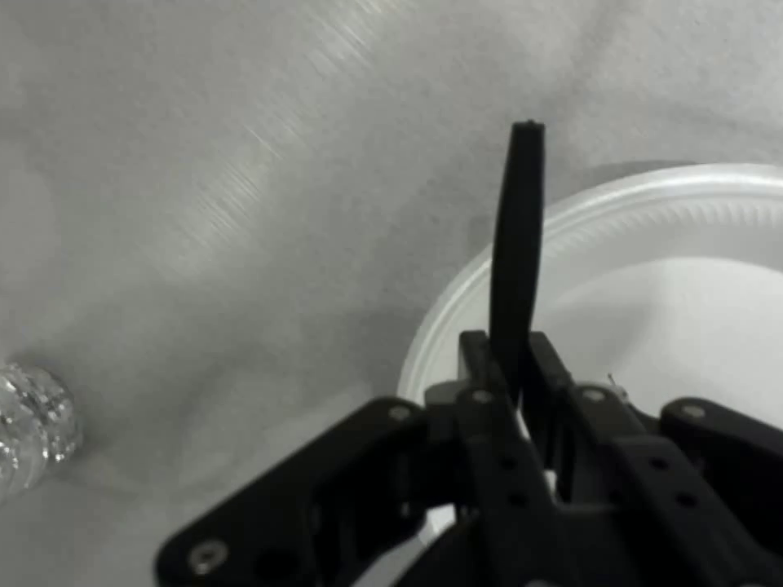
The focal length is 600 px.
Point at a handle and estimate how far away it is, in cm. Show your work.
Pixel: (515, 236)
Edge pixels: (491, 257), (540, 262)
Size in pixels = sqrt((540 - 491)^2 + (262 - 257)^2) = 49 px
True size: about 1.1 cm
Distance = focal length * true size / size in pixels = 600 * 1.1 / 49 = 13.5 cm
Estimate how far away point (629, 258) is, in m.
0.223
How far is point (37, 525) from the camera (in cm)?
35.0
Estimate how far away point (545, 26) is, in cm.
21.8
